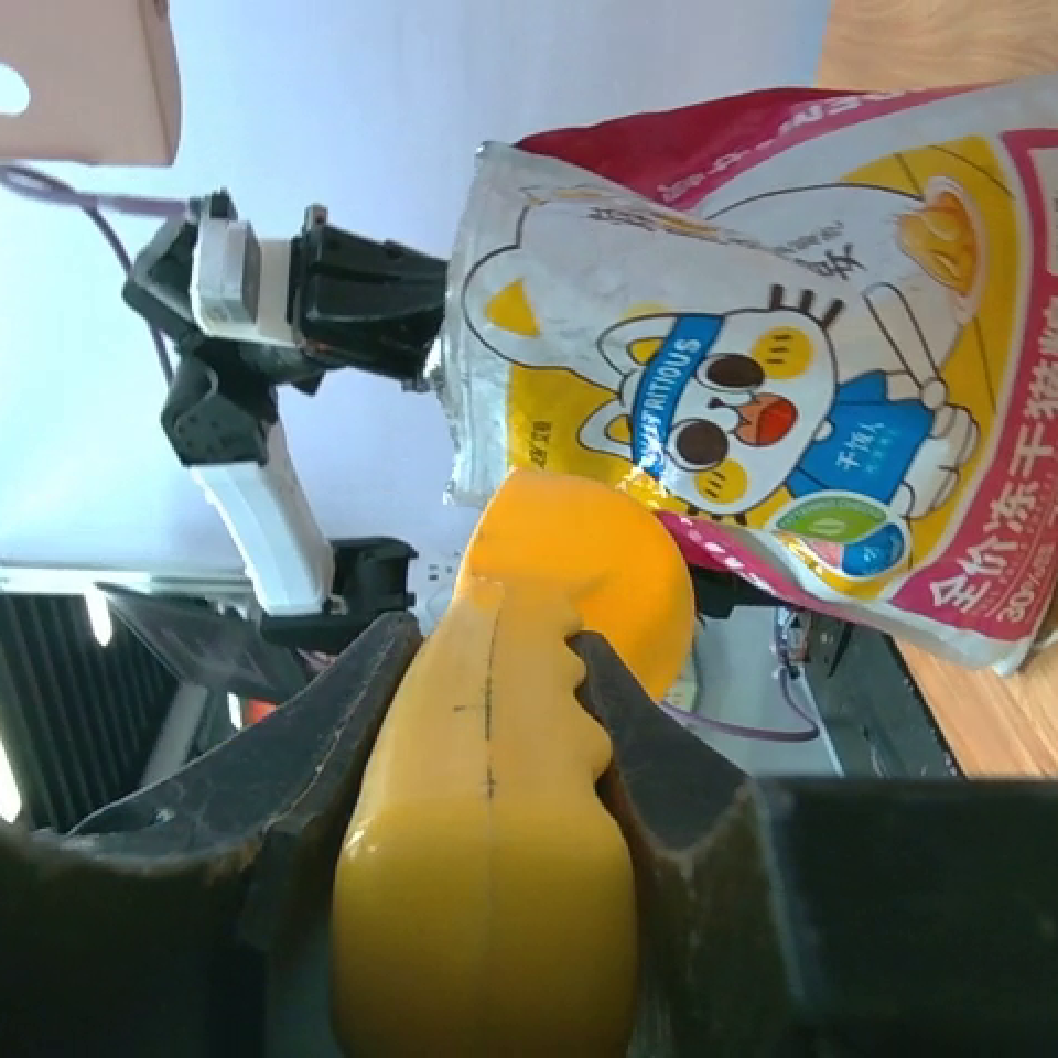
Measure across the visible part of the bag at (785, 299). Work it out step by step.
Physical size: about 22.8 cm
Opposite edges: (716, 564), (840, 95)
Size in the image = sqrt((840 - 716)^2 + (564 - 95)^2) = 485 px
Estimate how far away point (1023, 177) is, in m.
0.376
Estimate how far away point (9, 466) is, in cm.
103.9
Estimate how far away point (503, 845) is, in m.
0.073
